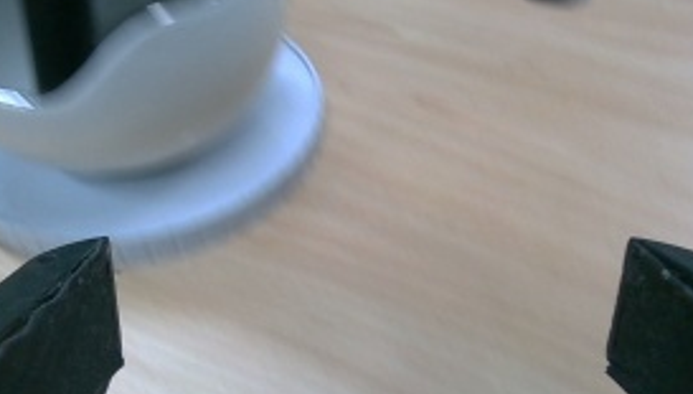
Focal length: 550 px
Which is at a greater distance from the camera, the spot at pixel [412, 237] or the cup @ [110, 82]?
The spot at pixel [412, 237].

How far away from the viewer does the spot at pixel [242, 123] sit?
25.6 cm.

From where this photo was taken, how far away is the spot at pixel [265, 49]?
20.2 cm.

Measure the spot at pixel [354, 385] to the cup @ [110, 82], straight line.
12.3 cm.

